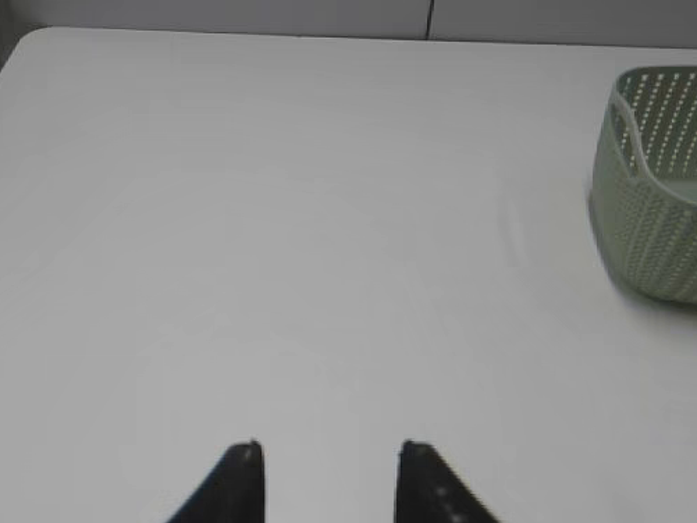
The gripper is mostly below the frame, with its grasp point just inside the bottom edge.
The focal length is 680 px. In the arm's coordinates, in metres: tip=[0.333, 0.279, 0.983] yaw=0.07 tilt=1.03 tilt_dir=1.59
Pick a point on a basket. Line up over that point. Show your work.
Basket: at (685, 207)
Spot straight below the gripper: below the image
Offset right in the image ≈ 0.220 m
Offset up in the image ≈ 0.246 m
Image right, in the arm's axes = (cos(yaw), sin(yaw)) = (cos(0.07), sin(0.07)) = (0.998, 0.070)
Image up, in the arm's axes = (-sin(yaw), cos(yaw)) = (-0.070, 0.998)
Move = offset right * image right + offset up * image up = 0.220 * (0.998, 0.070) + 0.246 * (-0.070, 0.998) = (0.202, 0.261) m
Goal = tip + move = (0.333, 0.279) + (0.202, 0.261) = (0.535, 0.540) m
Distance to move = sqrt(0.202^2 + 0.261^2) = 0.330 m
Lined up before the move (within 0.02 m)? 0.330 >= 0.02, so no
